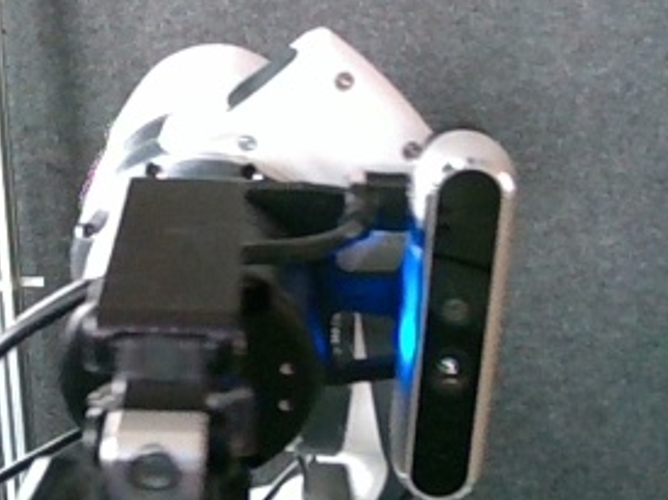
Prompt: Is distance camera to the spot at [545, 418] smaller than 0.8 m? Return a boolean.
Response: False

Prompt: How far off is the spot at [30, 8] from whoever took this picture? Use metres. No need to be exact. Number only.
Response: 1.4

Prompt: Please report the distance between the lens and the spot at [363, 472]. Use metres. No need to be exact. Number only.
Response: 0.4

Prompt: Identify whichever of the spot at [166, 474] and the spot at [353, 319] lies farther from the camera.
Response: spot at [353, 319]

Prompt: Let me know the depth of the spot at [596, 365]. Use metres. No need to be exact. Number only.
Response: 1.4

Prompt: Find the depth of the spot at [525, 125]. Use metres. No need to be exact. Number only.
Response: 1.3

